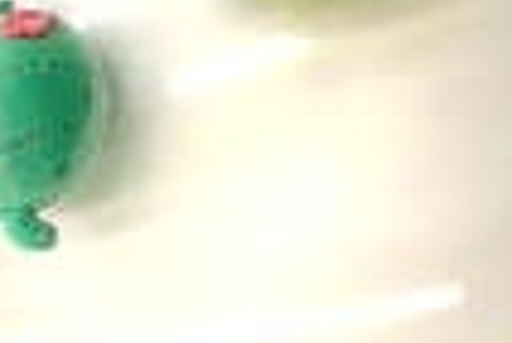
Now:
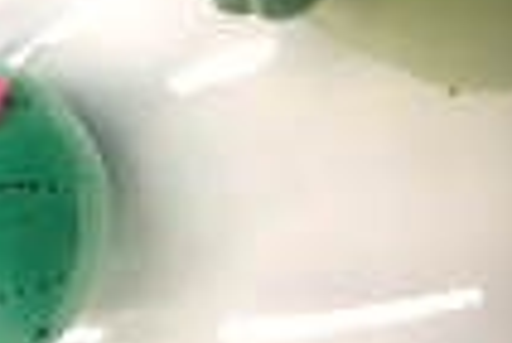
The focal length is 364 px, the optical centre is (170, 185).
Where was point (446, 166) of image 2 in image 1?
[324, 67]
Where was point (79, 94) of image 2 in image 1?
[87, 40]
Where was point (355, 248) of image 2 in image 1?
[270, 127]
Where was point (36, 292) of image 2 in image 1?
[62, 132]
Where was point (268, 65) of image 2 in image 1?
[208, 13]
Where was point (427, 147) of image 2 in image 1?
[310, 55]
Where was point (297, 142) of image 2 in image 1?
[227, 59]
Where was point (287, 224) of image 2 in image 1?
[224, 114]
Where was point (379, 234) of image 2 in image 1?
[284, 115]
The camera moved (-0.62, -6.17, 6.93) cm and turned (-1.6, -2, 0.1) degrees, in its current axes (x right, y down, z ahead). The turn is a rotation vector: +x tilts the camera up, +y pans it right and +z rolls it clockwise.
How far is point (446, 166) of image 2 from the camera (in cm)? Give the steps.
Match in image 1: (324, 67)
Lens distortion: too large to triangulate
Depth ≈ 10.5 cm
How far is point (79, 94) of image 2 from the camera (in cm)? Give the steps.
Match in image 1: (87, 40)
Lens distortion: too large to triangulate
Depth ≈ 16.0 cm
